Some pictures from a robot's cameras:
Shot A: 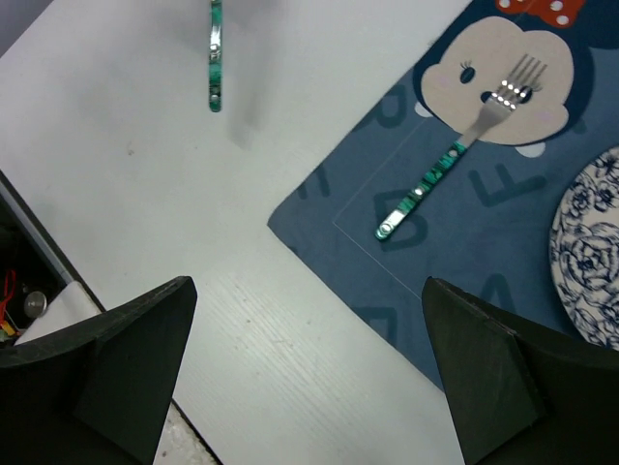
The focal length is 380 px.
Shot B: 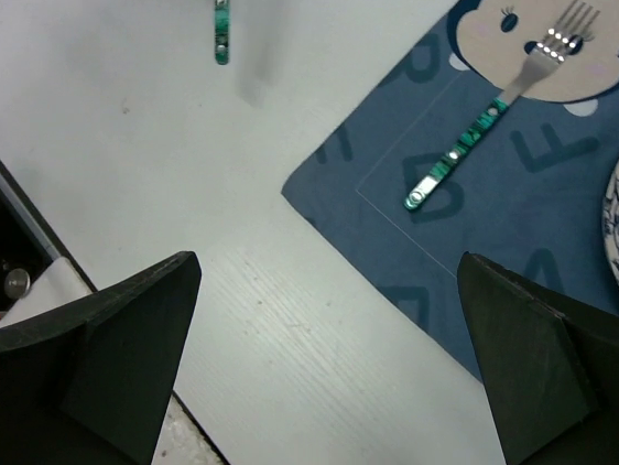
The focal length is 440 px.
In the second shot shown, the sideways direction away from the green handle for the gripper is left.
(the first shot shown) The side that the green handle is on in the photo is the right.
